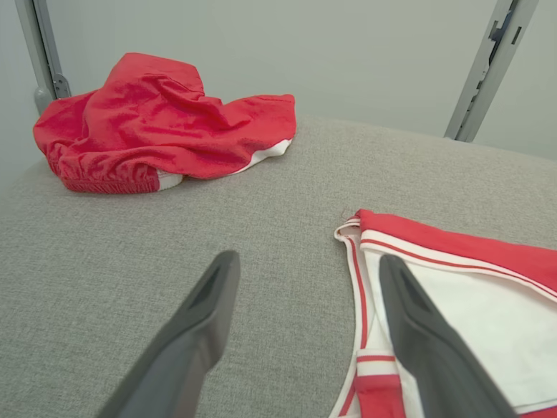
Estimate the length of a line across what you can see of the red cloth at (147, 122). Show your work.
Physical size ≈ 26.7 cm
Edges: (36, 122), (295, 122)
Size in pixels = 295 - 36 = 259 px
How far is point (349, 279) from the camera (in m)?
0.256
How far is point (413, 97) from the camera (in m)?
0.821
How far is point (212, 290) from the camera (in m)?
0.090
